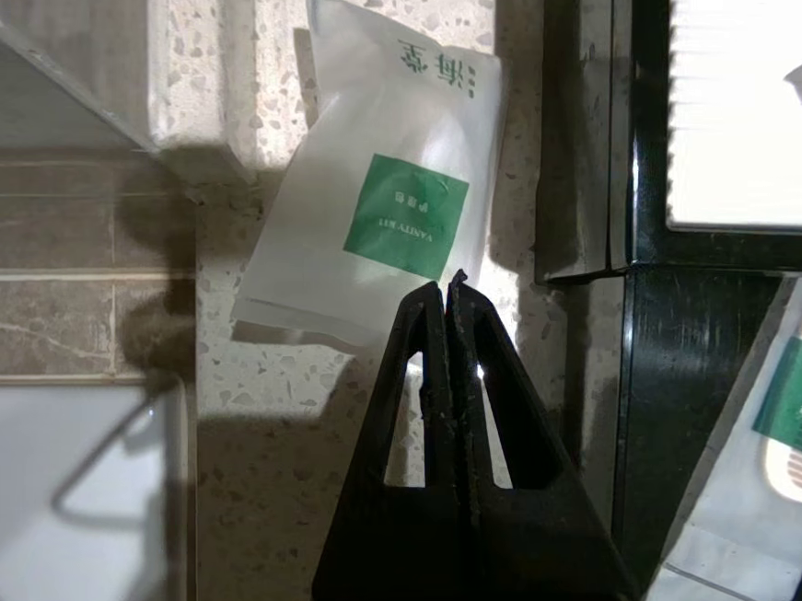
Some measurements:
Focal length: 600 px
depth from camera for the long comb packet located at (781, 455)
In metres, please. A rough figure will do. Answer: 0.17 metres
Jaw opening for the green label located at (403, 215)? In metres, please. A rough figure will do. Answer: 0.03 metres
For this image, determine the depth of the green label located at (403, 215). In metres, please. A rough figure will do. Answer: 0.16 metres
